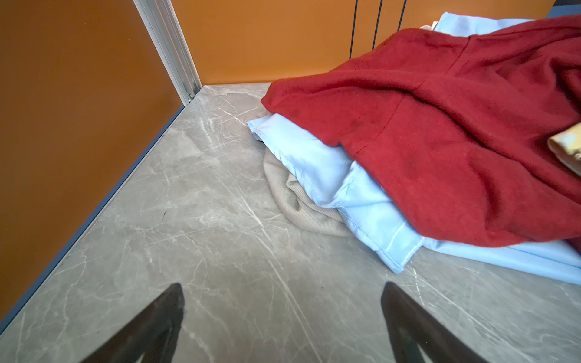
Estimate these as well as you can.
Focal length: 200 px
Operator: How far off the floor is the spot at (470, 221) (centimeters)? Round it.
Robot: 4
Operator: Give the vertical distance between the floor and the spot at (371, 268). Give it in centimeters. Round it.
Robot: 0
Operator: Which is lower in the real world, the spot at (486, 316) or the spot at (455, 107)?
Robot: spot at (486, 316)
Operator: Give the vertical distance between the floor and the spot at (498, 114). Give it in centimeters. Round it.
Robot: 6
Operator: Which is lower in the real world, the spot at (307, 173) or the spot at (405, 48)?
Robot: spot at (307, 173)
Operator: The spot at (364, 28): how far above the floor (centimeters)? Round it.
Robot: 6
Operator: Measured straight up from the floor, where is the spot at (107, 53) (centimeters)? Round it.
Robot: 10
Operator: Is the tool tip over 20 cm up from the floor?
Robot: No
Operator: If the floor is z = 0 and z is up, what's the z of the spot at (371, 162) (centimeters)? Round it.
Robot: 6
